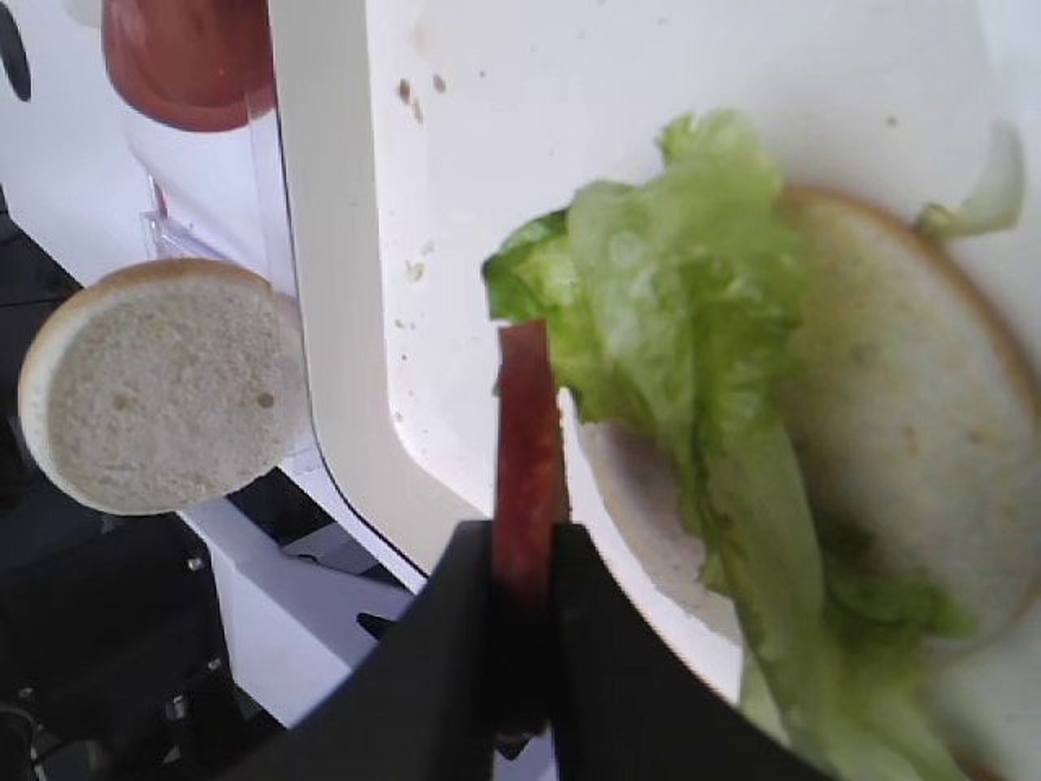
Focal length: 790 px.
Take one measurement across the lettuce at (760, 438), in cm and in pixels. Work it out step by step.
Actual span ≈ 9.9 cm
Endpoints: (597, 182), (918, 684)
Apparent span = √((918 − 597)² + (684 − 182)²) = 596 px
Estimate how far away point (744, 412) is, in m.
0.11
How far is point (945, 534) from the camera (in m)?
0.12
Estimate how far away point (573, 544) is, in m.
0.11
